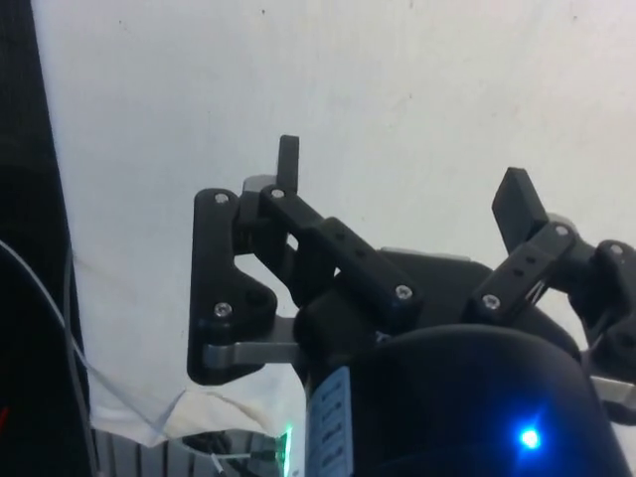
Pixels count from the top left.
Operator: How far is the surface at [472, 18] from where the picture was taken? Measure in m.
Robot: 0.476
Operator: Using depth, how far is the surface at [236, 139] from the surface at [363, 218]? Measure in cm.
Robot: 14.8
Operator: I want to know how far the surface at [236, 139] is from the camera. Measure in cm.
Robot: 55.6
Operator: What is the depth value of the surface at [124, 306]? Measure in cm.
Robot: 70.8
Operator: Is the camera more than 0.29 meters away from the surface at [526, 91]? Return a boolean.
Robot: True
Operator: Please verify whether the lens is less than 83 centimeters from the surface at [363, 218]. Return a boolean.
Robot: True
